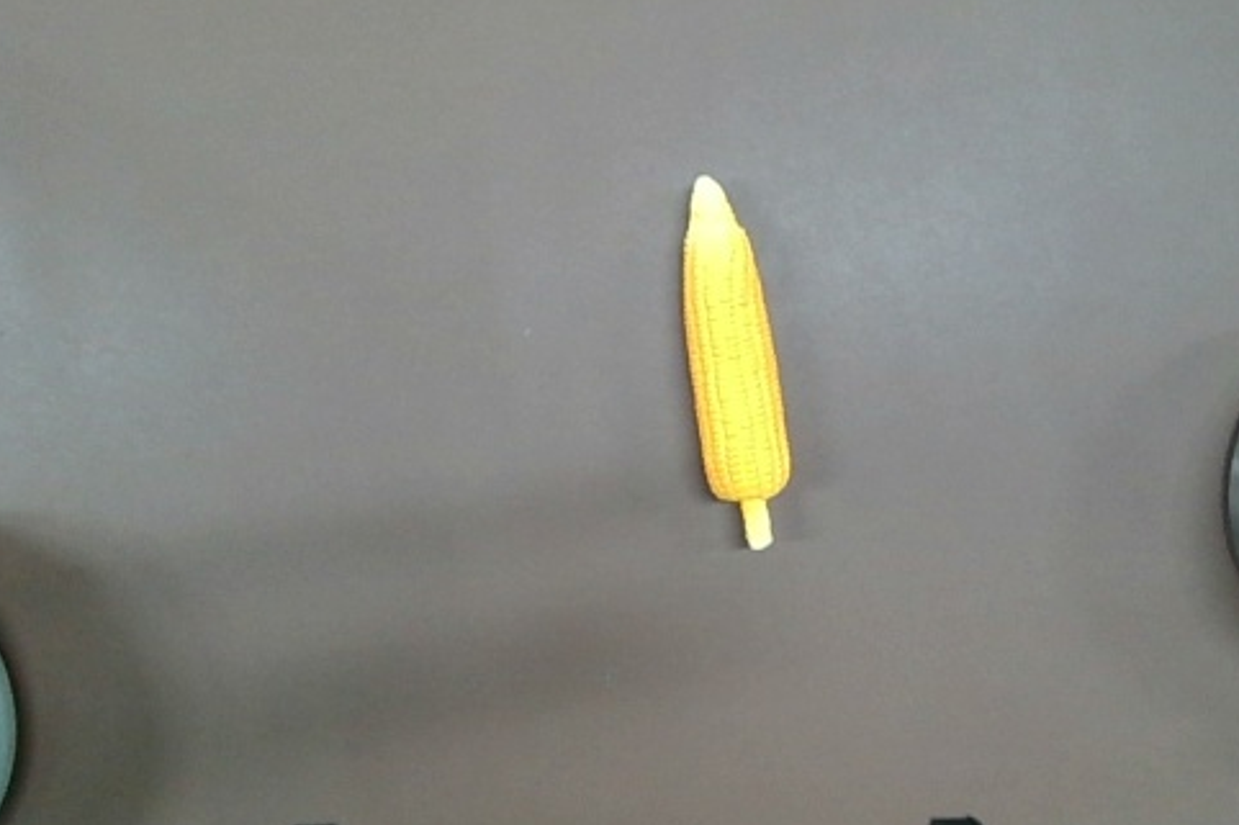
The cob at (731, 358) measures 4.9 centimeters across.
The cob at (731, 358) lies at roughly 54.6 centimeters from the camera.
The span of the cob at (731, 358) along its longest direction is 21.3 centimeters.
